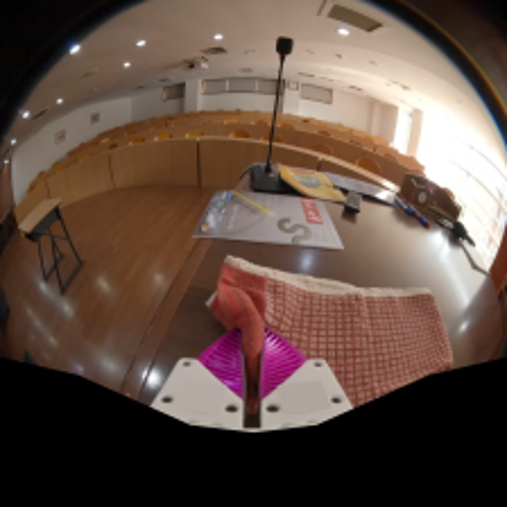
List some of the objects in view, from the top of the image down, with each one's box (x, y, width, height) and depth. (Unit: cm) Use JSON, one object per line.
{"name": "black desk microphone", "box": [242, 36, 57, 159], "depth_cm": 54.2}
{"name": "yellow envelope", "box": [278, 163, 68, 38], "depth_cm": 60.5}
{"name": "black remote control", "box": [344, 190, 18, 23], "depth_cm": 50.7}

